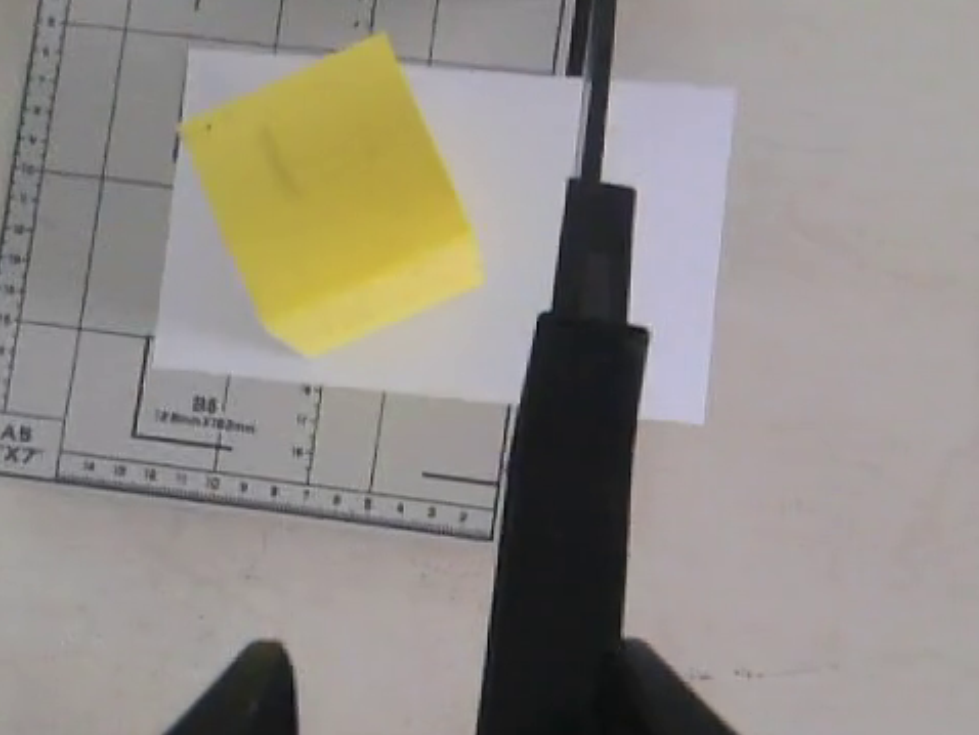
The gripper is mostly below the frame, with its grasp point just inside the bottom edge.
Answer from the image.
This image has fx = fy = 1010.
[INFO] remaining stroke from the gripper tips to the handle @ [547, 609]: 1.4 cm.
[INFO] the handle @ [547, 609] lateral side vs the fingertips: Right.
